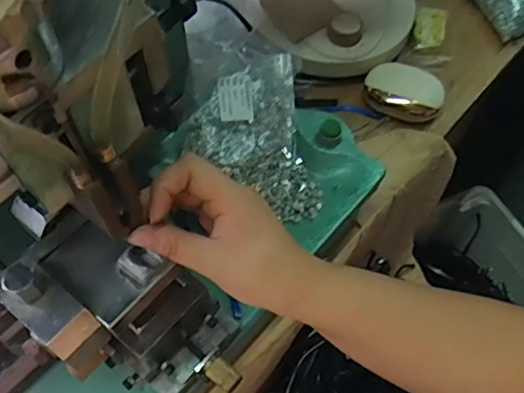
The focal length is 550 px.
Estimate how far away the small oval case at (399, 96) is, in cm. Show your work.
Edges: (363, 93), (445, 93)
Physical size ≈ 9.1 cm
Apparent size = 445 - 363 = 82 px
Depth = focal length · physical size / apparent size = 550 · 9.1 / 82 = 61.0 cm
